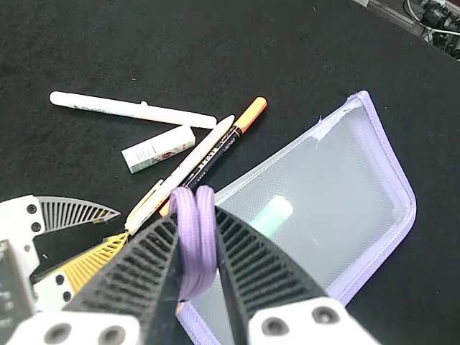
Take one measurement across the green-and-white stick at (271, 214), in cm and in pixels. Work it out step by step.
Real size ≈ 2.1 cm
Edge pixels: (263, 207), (282, 224)
Size in pixels = sqrt((282 - 263)^2 + (224 - 207)^2) = 25 px
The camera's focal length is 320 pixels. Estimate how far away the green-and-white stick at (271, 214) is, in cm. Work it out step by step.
Depth = focal length * real size / size in pixels = 320 * 2.1 / 25 = 26.9 cm
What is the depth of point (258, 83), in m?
0.316
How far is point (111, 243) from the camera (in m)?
0.230
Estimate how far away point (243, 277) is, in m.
0.095
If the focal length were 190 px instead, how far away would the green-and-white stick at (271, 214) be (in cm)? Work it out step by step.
Depth = focal length * real size / size in pixels = 190 * 2.1 / 25 = 16.0 cm
